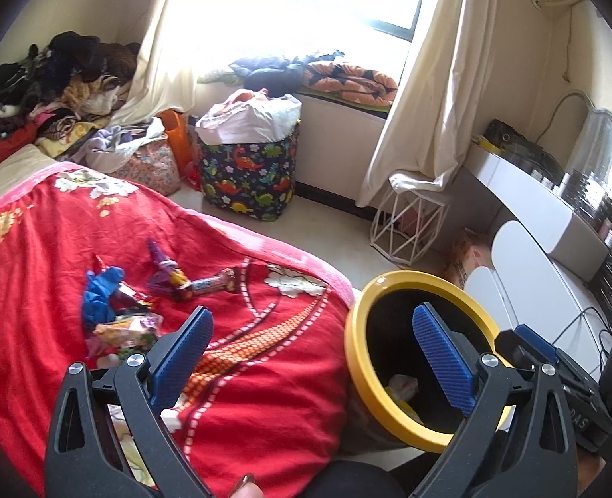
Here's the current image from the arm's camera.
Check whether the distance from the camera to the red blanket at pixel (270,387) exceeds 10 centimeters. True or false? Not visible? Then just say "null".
true

